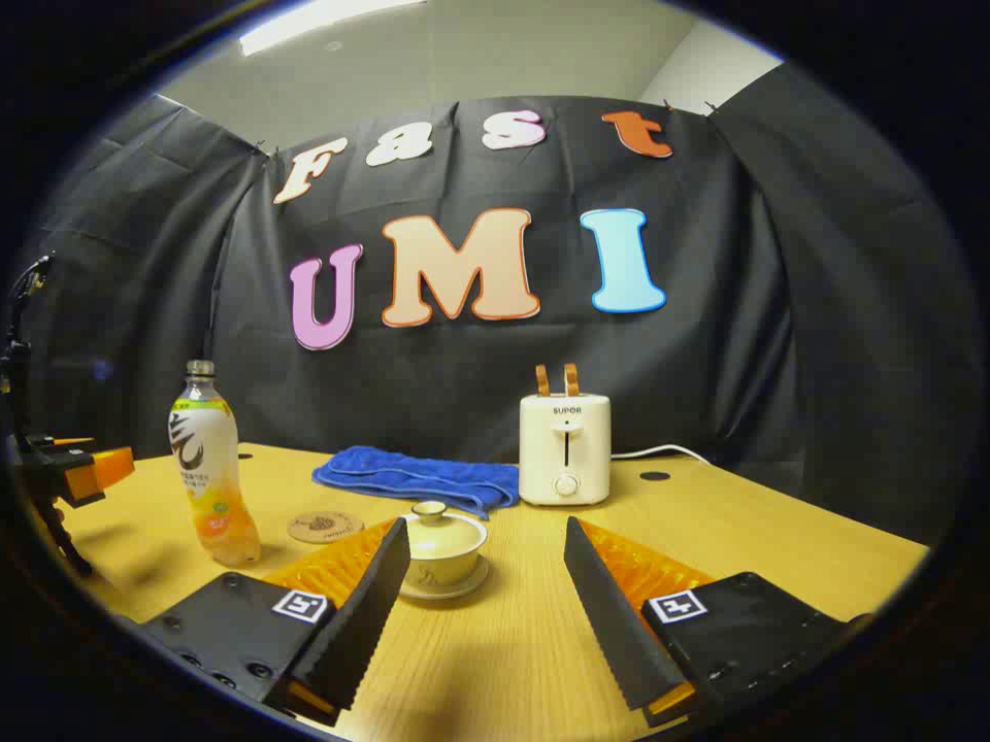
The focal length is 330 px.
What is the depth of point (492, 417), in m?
0.784
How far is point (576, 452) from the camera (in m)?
0.442
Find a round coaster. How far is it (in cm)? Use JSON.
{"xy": [325, 526], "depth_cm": 33.9}
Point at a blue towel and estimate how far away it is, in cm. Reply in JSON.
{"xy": [416, 477], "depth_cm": 51.6}
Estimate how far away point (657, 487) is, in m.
0.495
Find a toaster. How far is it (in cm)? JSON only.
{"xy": [563, 448], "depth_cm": 44.6}
